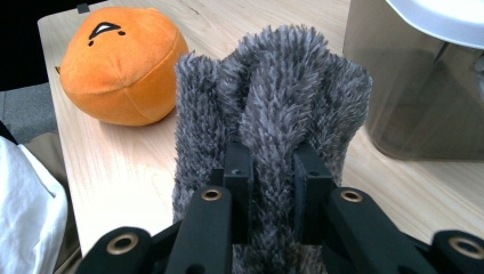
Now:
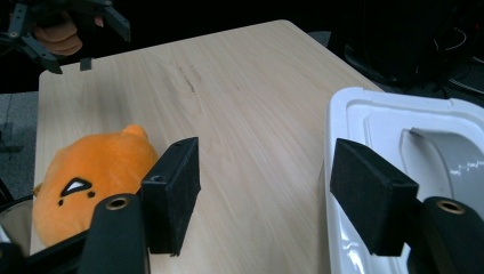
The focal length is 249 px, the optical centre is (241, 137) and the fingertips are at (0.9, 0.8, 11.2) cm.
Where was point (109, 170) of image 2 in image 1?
[135, 19]
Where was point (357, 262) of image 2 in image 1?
out of view
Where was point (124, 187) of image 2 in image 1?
[154, 32]
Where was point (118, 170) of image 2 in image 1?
[144, 21]
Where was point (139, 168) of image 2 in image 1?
[165, 23]
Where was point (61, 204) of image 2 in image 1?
[91, 44]
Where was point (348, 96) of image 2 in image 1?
out of view
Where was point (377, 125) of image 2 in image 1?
out of view
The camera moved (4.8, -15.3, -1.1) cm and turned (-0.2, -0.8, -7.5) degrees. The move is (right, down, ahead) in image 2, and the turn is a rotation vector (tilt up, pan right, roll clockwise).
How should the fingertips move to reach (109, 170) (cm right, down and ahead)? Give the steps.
Match in image 1: (135, 19)
Lens distortion: small
Corrected for the turn = (135, 19) rotated by (0.2, 0.8, 7.5) degrees = (155, 6)
Disparity in y = 6 - 170 = -164 px
Pixels from centre = 6 - 137 = -131 px
Depth = (focal length · move down - pixels from centre · move ahead) / disparity = (249 · (-15.3) - (-131) · (-1.1)) / (-164) = (-3809.7 - 144.1) / (-164) = -3953.8 / (-164) = 24.1 cm
Right of the camera ≈ -13.0 cm
Down from the camera ≈ 3.2 cm
From the fingertips = (right, down, depth) - fingertips = (-13.0, 3.2, 24.1) - (0.9, 0.8, 11.2) = (-13.9, 2.4, 12.9) cm
Between the fingers? no
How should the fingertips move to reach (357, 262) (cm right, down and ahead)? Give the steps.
Match in image 1: out of view, so can't triangulate
Estimated depth ≈ 15.7 cm
Right of the camera = (x - centre x) · depth / focal length = (357 - 241) · 15.7 / 249 = 7.3 cm
Down from the camera = (y - centre y) · depth / focal length = (262 - 137) · 15.7 / 249 = 7.9 cm
From the fingertips = (right, down, depth) - fingertips = (7.3, 7.9, 15.7) - (0.9, 0.8, 11.2) = (6.4, 7.1, 4.5) cm
Between the fingers? no
